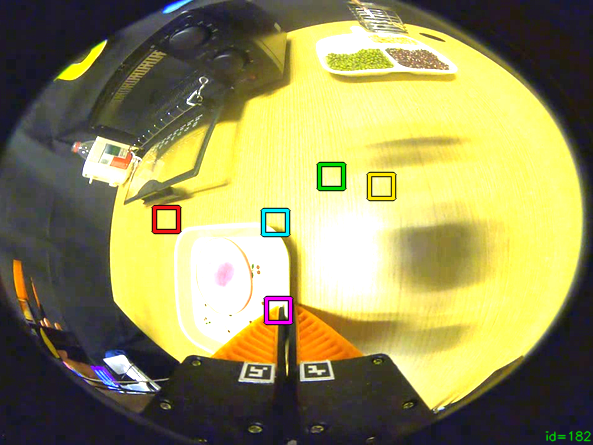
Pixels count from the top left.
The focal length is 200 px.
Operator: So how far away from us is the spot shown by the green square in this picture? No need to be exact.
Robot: 14 centimetres
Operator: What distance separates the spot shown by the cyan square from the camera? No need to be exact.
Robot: 15 centimetres
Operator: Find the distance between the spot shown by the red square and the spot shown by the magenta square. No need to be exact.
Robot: 22 centimetres
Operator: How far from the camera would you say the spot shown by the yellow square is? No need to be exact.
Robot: 12 centimetres
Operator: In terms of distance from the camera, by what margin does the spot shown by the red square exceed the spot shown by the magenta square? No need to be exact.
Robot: 11 centimetres
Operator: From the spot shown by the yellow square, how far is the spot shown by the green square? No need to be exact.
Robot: 4 centimetres
